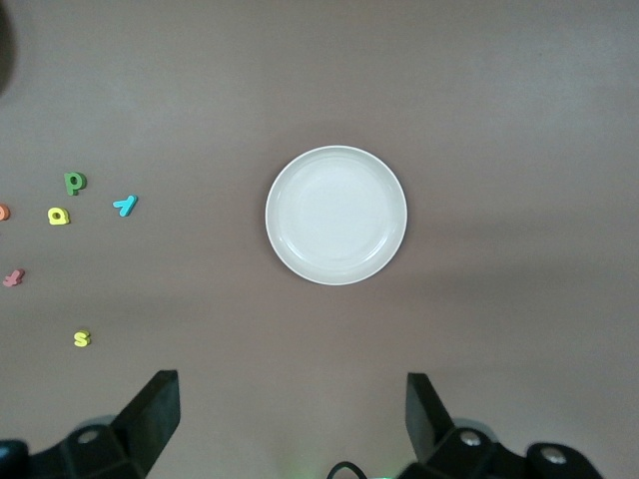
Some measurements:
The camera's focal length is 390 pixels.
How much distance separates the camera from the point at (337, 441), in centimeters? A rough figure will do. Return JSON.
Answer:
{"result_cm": 66}
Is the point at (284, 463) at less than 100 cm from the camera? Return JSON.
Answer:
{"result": true}
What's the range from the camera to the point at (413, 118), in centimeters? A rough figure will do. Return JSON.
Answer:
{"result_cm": 53}
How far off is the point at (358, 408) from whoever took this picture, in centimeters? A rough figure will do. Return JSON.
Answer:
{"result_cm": 64}
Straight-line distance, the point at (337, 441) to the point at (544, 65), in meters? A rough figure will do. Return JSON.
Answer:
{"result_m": 0.66}
